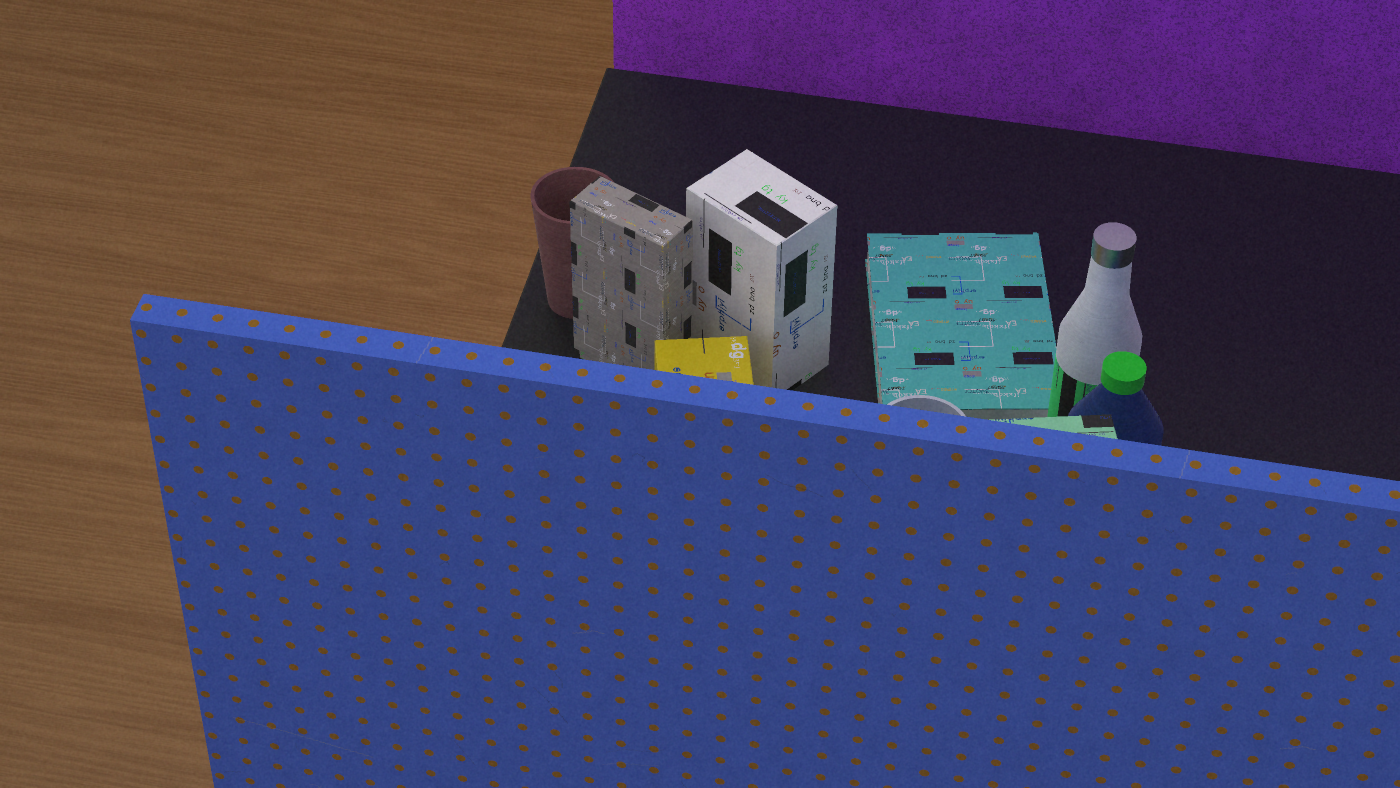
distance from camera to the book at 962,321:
7.2 feet
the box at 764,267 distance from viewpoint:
6.8 feet
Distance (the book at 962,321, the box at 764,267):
0.7 feet
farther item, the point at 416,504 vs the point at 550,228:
The point at 550,228
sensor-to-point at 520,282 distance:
11.8 feet
